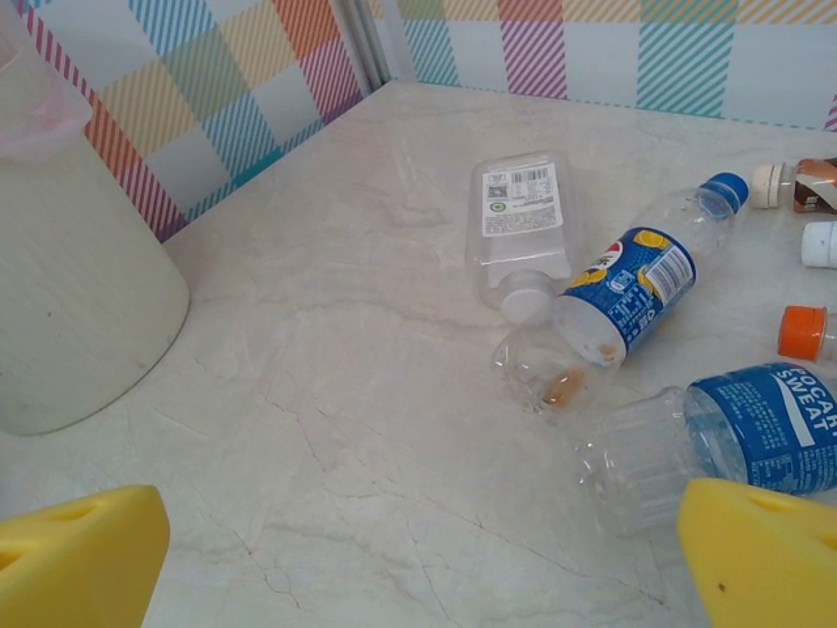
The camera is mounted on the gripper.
How far away does the bin at (79, 301) sit from the point where this was shot? Report lengths in cm.
Answer:
40.2 cm
Sideways move to line up with the blue-labelled bottle at (629, 281), please. Report lengths in cm.
Answer:
13.0 cm to the right
whats the distance gripper tips -> the brown bottle at (811, 183)
Report lengths in cm.
Answer:
41.0 cm
If you want to line up with the Pocari Sweat bottle at (734, 431), is it a left or a right move?
Answer:
right
Find: distance between gripper tips and the orange cap at (801, 331). Report lengths in cm.
Answer:
28.7 cm
Can you tell how far the Pocari Sweat bottle at (734, 431) is from the camera? Report lengths in cm.
Answer:
23.1 cm
How far do I need to slide sideways to line up with the bin at (79, 301)? Report lengths in cm.
Answer:
26.6 cm to the left
